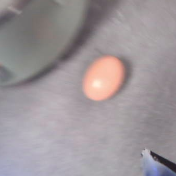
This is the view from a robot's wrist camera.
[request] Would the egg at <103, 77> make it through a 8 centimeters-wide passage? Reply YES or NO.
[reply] YES.
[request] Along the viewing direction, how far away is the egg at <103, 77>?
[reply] 28.2 centimeters.
